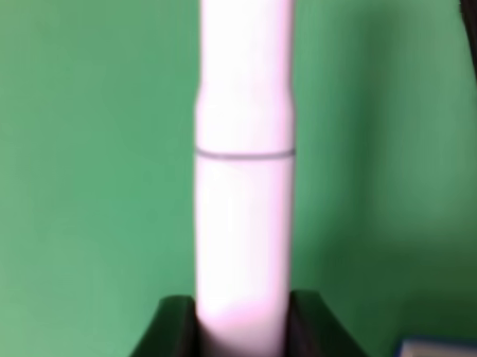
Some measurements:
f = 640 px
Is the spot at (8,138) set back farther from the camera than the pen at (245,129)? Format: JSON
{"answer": true}
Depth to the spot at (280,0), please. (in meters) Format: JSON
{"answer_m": 0.095}
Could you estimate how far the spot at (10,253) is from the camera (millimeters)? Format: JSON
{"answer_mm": 210}
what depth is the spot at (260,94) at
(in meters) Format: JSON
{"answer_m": 0.096}
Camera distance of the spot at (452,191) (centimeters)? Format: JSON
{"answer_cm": 20.6}
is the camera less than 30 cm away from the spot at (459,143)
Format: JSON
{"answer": true}
